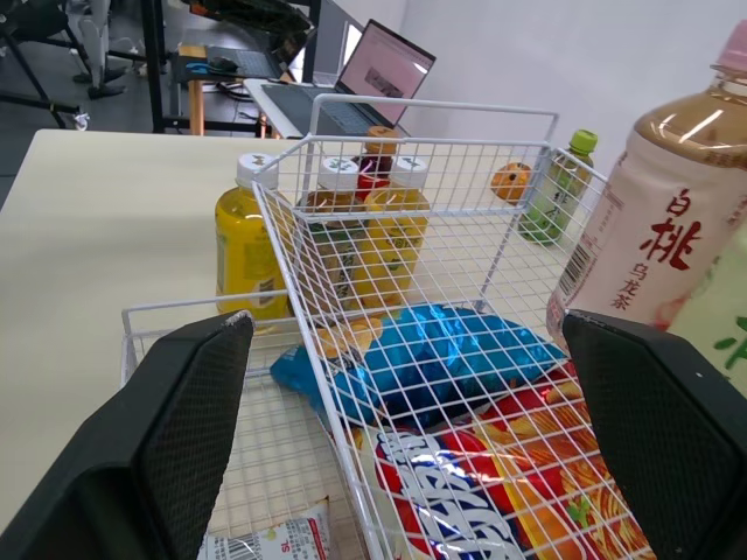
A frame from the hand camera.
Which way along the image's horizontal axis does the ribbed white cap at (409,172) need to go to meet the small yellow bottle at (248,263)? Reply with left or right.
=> Left.
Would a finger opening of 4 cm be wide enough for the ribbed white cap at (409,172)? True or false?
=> True.
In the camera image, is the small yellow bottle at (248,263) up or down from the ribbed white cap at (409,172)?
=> Down.
